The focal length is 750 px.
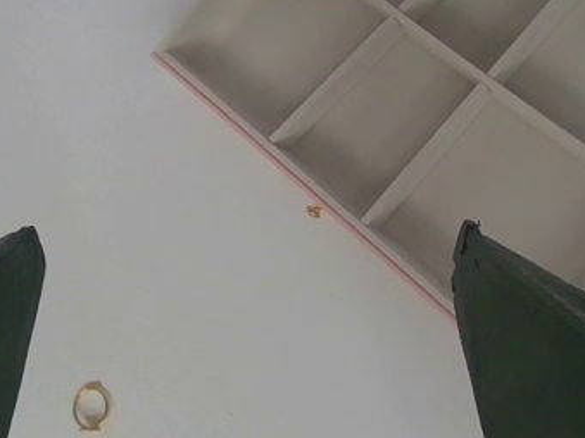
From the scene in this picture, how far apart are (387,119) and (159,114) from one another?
0.399ft

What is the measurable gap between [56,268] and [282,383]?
0.14 m

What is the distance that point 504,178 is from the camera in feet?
1.06

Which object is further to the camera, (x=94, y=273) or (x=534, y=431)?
(x=94, y=273)

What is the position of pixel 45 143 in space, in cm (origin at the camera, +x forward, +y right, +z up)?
(40.7, -13.8, 4.2)

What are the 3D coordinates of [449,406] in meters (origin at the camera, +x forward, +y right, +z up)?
(0.329, 0.067, -0.079)

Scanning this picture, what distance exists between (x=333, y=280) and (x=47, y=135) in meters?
0.18

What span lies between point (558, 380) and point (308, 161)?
253 mm

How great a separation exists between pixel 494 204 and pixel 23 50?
274 millimetres

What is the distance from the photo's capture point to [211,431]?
1.195 ft

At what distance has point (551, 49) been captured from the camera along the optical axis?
0.32 metres

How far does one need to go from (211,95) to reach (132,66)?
0.236ft

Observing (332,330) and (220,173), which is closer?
(332,330)

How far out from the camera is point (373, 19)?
1.122 feet

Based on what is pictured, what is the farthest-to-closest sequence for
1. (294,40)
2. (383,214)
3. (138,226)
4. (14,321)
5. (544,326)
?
1. (138,226)
2. (294,40)
3. (383,214)
4. (14,321)
5. (544,326)

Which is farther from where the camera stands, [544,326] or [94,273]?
[94,273]

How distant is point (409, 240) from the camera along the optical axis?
33.4 centimetres

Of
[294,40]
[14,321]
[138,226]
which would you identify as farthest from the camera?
[138,226]

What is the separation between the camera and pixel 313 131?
0.35m

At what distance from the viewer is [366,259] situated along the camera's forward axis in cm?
34.4

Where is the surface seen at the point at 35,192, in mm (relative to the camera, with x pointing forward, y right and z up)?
(407, -143, 15)

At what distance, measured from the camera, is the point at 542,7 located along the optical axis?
300 mm

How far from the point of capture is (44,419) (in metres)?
0.40
